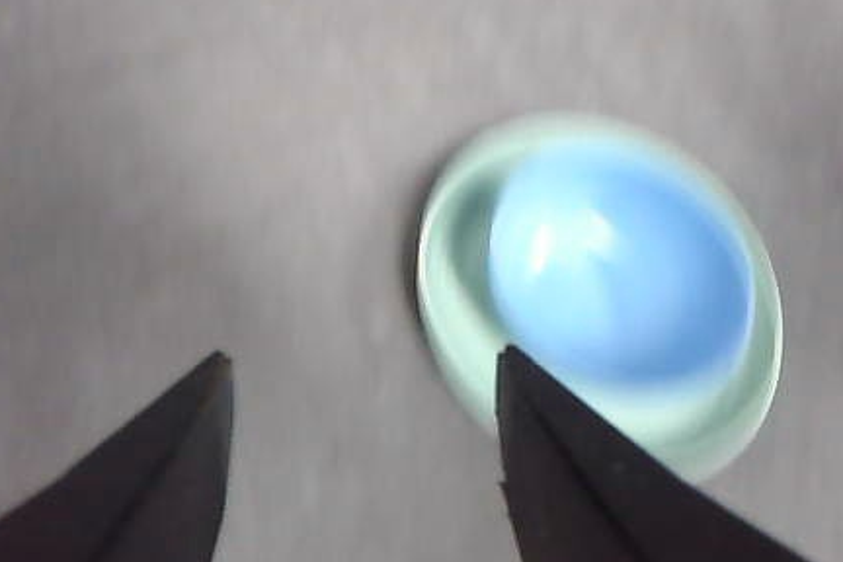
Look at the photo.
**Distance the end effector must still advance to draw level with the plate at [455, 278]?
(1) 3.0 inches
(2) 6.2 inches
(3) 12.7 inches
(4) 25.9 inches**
3

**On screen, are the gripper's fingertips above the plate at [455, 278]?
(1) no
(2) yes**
1

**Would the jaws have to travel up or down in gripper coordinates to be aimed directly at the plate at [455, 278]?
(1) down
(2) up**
1

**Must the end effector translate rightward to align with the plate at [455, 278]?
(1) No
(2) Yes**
2

